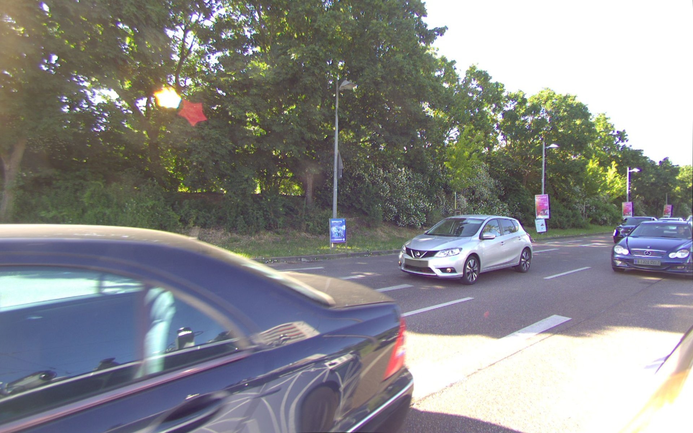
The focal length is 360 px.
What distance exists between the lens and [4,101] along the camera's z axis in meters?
9.31

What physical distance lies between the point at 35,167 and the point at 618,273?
20.1 m

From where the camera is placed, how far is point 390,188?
20.9 metres

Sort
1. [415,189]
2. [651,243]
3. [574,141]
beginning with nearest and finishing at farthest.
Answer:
[651,243] < [415,189] < [574,141]

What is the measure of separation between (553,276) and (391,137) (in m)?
8.32

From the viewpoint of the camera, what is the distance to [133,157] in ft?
50.7

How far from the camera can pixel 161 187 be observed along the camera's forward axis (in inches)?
646

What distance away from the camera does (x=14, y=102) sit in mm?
9190

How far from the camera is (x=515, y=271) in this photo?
31.3 feet

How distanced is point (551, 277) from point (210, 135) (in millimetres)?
10524

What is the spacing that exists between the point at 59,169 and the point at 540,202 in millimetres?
26977

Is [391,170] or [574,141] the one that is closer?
[391,170]

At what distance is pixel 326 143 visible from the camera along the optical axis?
1530cm

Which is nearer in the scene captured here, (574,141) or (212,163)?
(212,163)

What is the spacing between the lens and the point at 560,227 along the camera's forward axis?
102 ft

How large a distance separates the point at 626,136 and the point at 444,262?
5528cm

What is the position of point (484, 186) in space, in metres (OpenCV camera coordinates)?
(10.58, -1.85, 26.59)

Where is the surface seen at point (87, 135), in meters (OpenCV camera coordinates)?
(-10.09, -2.93, 14.24)

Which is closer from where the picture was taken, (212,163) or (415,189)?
(212,163)

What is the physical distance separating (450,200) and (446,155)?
3.32 m

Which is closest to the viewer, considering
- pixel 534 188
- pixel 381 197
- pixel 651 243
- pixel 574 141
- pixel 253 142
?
pixel 651 243

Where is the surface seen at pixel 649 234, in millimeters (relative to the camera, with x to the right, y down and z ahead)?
(8428, 574, 9833)

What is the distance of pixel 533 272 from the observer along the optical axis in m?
9.32
